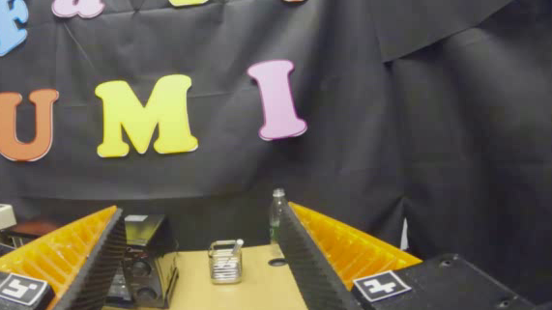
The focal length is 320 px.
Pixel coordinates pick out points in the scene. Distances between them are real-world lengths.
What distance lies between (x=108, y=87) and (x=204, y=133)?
411 millimetres

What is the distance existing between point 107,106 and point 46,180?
1.312 ft

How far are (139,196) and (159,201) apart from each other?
0.230 feet

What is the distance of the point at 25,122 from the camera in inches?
35.23

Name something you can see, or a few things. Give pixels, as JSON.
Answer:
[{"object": "small wire holder", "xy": [225, 262]}, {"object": "clear bottle", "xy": [276, 215]}]

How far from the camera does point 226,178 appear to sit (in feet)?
3.374

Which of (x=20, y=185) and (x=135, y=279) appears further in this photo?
(x=20, y=185)

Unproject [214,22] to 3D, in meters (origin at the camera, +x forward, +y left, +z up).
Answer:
(1.079, 0.225, 0.576)

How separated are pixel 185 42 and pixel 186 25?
0.080 metres

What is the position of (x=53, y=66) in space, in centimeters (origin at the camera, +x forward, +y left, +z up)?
(93.3, 85.7, 36.3)

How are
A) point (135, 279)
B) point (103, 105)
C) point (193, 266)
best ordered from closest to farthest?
point (135, 279), point (193, 266), point (103, 105)

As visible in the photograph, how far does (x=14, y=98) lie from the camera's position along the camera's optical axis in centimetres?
88.3

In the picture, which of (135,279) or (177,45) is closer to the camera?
(135,279)

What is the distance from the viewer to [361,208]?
1.059m

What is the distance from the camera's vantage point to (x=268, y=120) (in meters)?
1.041

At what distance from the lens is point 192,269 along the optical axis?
767mm

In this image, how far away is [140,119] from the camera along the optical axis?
1.008 m

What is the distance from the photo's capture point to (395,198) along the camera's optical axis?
3.503ft
